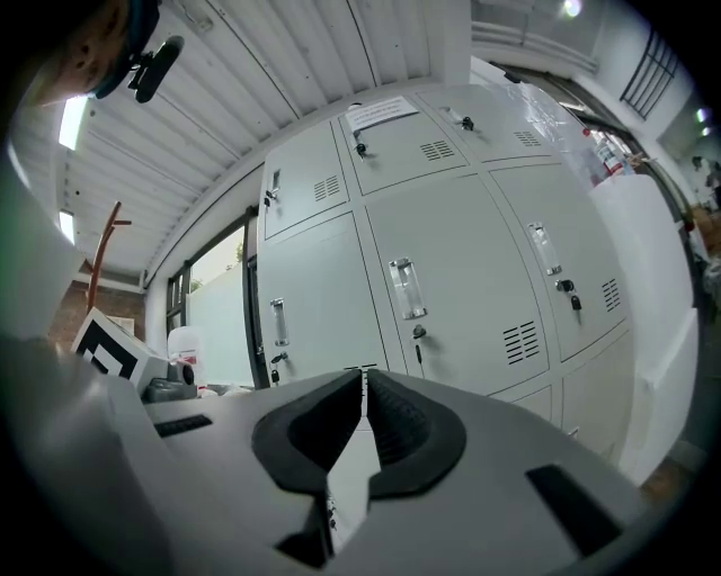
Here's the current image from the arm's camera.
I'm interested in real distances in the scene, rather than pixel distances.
**Distance from the point at 243,325 to the point at 232,258? A rough figure will do. Don't use digits.**
Eighty-two centimetres

**How far do you reckon the point at 428,218 is from the point at 309,376? A rough figure will do. Don't use digits.**
Forty centimetres

**Need depth of the point at 232,258 from the camera. A rough figure will do. Don't use digits.**
One hundred sixty-two centimetres

**Along the viewing direction, how far away is the point at 384,295? A rough figure will do. Don't use digits.**
Thirty-one centimetres

